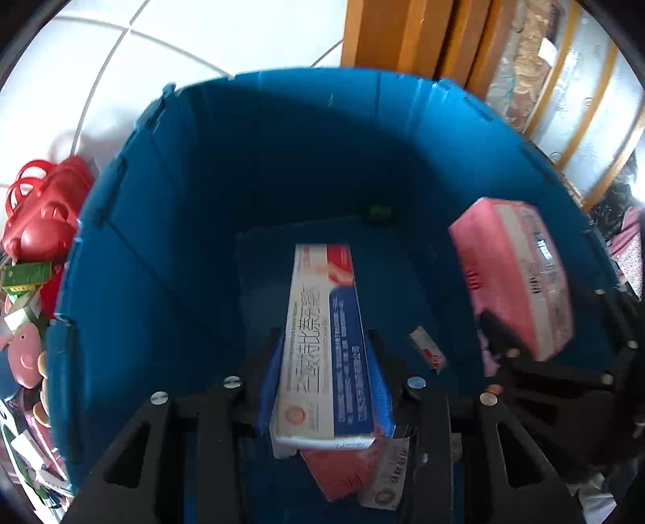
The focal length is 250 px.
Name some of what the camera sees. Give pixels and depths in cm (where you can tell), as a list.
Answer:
- red plastic basket [44, 210]
- deep blue bin [241, 161]: 33.0 cm
- tissue pack [512, 274]: 11.4 cm
- red box [343, 472]: 23.2 cm

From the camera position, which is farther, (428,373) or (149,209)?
(428,373)

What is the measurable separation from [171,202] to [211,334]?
5.43 inches

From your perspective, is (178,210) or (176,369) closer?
(176,369)

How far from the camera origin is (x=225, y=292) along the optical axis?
0.31m

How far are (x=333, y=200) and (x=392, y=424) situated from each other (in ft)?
1.37

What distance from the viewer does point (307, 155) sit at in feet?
1.15

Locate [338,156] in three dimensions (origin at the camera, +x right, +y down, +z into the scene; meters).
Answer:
(0.026, -0.185, 0.363)

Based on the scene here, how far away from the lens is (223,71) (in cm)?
35.7

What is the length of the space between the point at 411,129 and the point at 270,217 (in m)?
0.30

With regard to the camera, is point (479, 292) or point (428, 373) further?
point (428, 373)

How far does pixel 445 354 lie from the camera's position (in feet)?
1.19

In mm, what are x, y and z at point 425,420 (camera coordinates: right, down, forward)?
(31, 44, 60)

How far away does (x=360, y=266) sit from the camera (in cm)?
43.0

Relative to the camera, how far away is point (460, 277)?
32.3 cm

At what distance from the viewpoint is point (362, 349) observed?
0.11 meters

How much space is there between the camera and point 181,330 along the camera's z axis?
173mm

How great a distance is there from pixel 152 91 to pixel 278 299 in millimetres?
498
